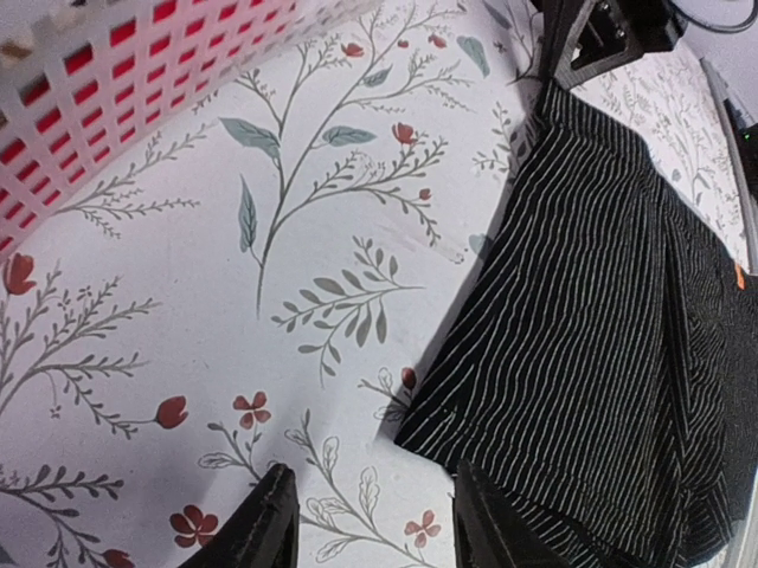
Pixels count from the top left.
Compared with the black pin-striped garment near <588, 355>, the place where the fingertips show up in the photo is lower.
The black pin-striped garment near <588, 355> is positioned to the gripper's right.
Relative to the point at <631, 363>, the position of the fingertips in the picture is lower.
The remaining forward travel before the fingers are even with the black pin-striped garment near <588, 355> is 76 mm.
